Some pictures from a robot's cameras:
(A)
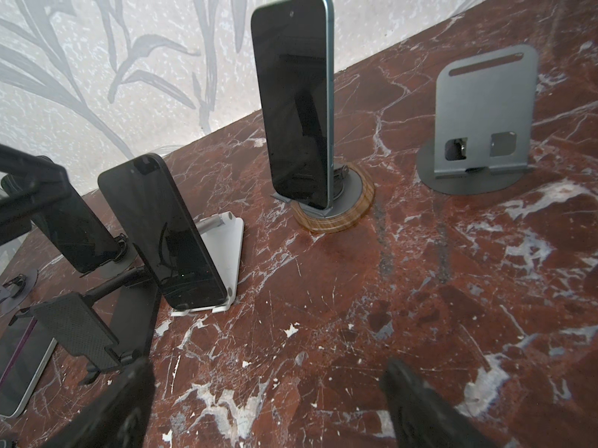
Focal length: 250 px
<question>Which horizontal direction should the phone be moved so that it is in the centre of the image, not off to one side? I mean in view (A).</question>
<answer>right</answer>
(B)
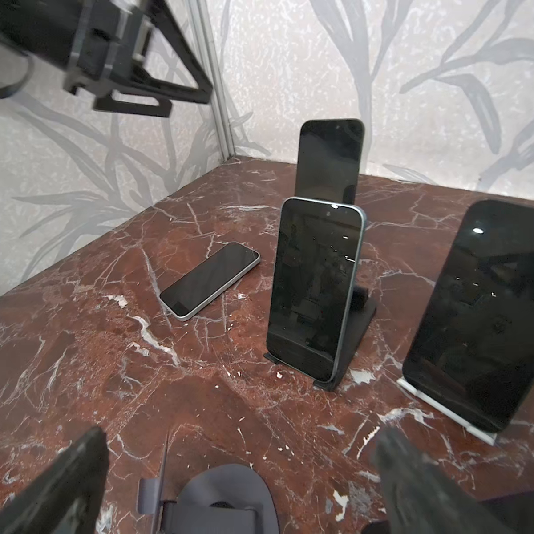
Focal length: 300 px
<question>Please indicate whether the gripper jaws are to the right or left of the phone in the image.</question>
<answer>left</answer>
